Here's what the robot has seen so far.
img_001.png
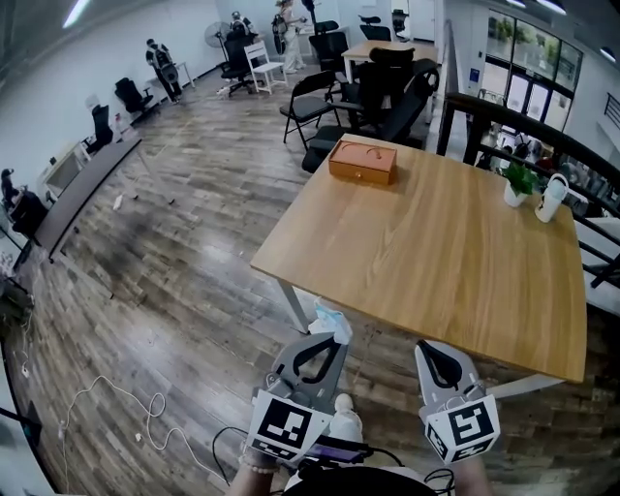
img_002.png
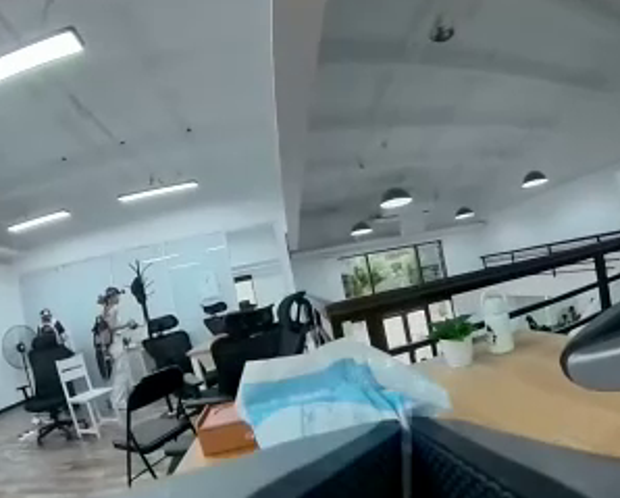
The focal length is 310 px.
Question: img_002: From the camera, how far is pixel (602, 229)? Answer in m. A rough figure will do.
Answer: approx. 4.6 m

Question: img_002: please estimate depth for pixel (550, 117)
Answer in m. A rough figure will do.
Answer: approx. 4.9 m

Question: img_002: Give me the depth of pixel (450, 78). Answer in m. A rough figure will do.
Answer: approx. 4.0 m

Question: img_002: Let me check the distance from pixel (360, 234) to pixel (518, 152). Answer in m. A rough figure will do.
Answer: approx. 4.2 m

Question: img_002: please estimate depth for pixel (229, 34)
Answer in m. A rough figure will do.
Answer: approx. 3.1 m

